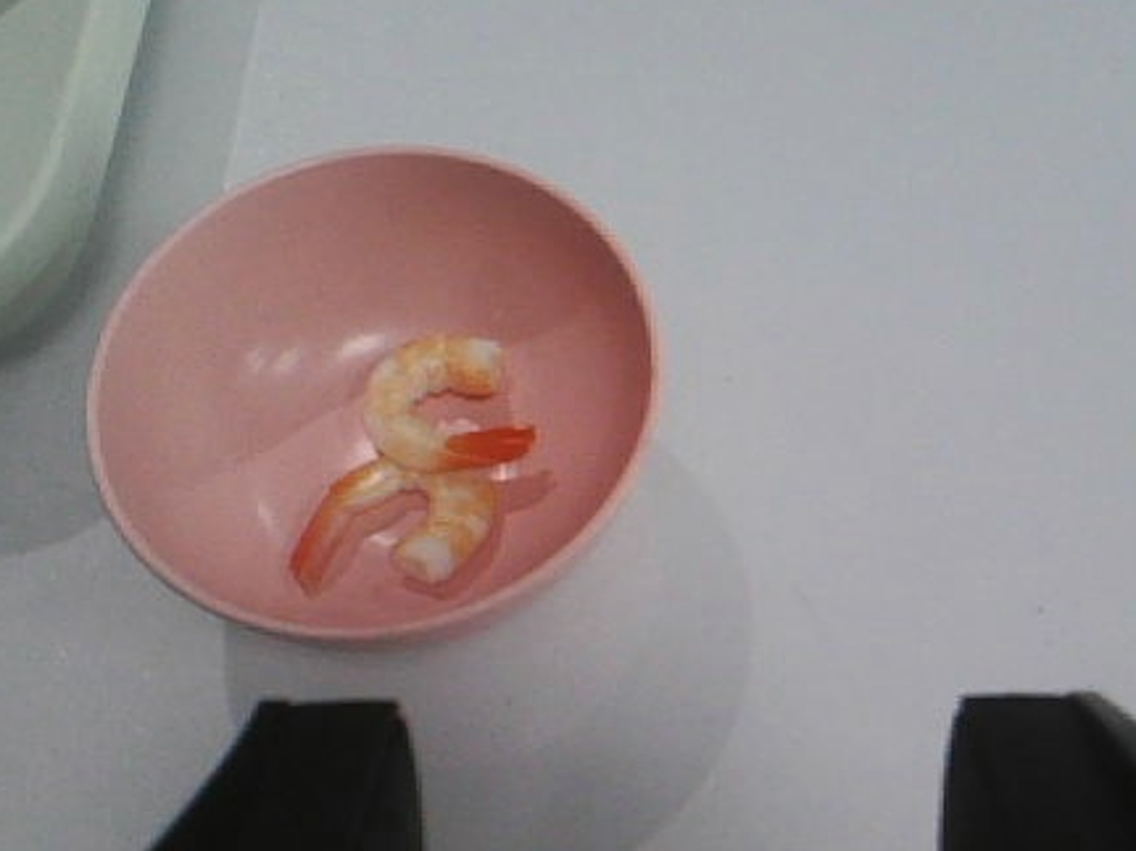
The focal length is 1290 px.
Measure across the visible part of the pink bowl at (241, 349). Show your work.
Real span ≈ 13.2 cm
Edge pixels: (90, 395), (654, 395)
Span in the image = 654 − 90 = 564 px
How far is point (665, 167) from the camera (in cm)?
41.3
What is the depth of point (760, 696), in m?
0.334
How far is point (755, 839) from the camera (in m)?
0.318
